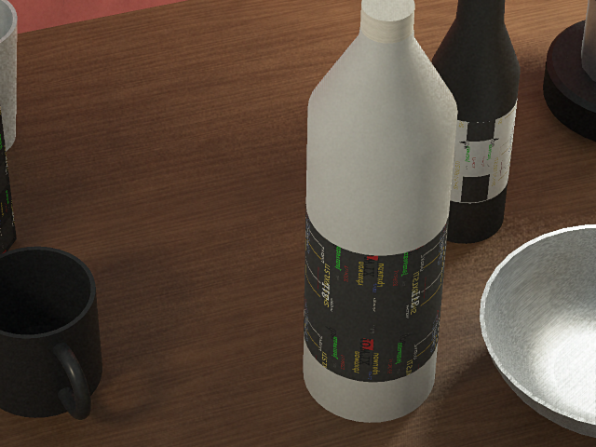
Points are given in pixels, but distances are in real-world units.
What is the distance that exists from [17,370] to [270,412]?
167 mm

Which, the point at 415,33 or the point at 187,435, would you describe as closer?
the point at 187,435

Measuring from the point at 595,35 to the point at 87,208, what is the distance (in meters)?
0.39

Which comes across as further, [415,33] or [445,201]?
[415,33]

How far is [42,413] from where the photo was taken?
1333 mm

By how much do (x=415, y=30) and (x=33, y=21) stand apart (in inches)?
17.70

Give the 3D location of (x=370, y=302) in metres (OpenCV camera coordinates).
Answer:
(0.044, 0.048, 1.255)

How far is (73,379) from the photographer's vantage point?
1278 millimetres

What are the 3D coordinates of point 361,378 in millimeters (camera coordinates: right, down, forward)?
(41, 99, 1306)

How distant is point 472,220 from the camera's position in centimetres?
143.7

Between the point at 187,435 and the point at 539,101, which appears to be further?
the point at 539,101

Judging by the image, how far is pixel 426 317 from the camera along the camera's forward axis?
4.215ft

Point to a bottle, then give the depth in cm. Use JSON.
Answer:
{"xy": [376, 221], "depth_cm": 120.7}

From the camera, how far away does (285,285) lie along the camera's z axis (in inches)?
56.01

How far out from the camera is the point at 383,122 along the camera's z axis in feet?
3.83

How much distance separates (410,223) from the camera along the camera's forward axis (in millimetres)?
1212

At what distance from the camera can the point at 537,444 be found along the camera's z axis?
1324 mm

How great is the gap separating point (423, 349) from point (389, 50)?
0.24 metres
